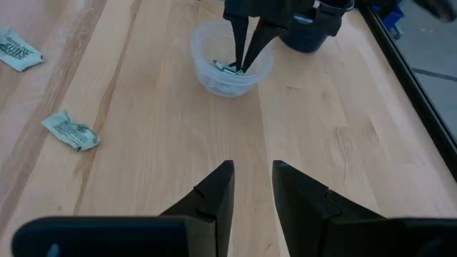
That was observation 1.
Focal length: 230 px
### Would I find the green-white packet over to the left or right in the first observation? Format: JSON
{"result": "left"}

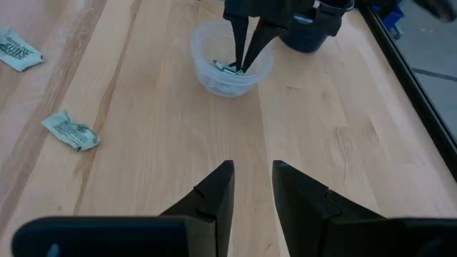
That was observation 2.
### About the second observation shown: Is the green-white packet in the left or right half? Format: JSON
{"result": "left"}

